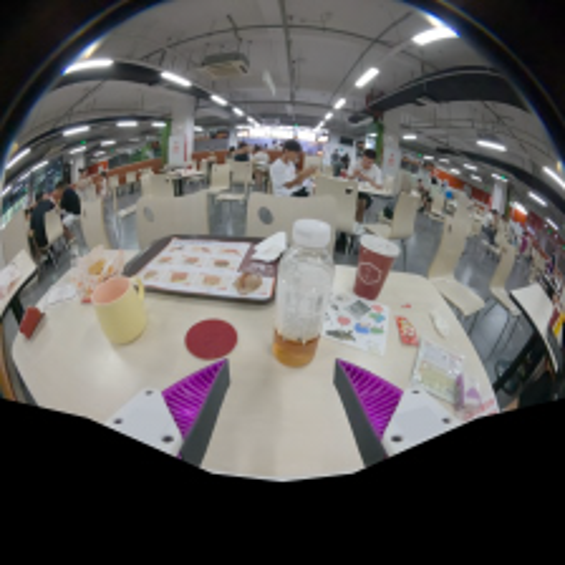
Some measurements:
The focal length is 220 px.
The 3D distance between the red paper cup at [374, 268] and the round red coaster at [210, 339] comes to 34.0 centimeters.
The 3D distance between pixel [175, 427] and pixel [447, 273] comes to 170.5 centimeters.
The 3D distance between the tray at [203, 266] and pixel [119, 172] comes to 753.0 centimeters.
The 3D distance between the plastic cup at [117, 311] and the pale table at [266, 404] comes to 26.4 centimeters.
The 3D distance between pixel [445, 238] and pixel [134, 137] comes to 871.9 centimeters.
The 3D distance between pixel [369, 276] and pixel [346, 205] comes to 137.3 centimeters.
